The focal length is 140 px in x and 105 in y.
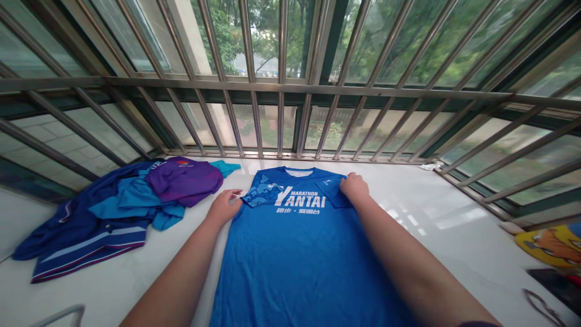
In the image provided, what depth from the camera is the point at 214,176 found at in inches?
22.45

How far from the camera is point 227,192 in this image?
477mm

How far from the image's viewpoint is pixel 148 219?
438 millimetres

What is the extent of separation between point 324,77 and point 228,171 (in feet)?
2.053

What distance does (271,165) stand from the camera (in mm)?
820

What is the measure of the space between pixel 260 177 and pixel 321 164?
1.089 ft

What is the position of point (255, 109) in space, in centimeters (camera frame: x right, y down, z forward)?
(-12.0, -25.5, 54.9)

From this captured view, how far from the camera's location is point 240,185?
33.46 inches

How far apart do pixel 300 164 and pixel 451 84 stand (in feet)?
2.329

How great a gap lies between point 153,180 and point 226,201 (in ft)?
0.826

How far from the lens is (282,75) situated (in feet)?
1.492

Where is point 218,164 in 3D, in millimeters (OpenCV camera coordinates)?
(-315, 35, 657)

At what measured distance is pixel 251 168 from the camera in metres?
0.842

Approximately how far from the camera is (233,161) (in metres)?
0.747

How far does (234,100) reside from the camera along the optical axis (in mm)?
611

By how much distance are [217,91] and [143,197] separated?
54.0 cm

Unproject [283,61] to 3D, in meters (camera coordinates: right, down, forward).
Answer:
(-0.009, -0.391, 0.427)
